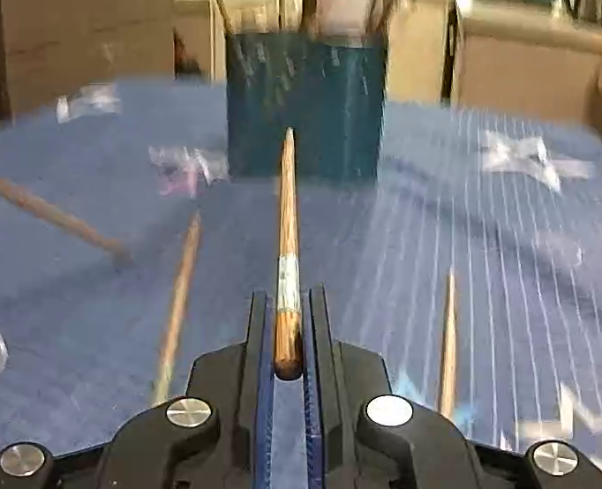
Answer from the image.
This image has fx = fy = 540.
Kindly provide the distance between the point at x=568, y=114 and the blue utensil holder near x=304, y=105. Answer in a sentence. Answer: It comes to 1.332m.
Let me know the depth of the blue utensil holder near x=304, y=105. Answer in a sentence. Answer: Its depth is about 0.465m.
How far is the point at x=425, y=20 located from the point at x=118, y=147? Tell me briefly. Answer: Looks like 2.583m.
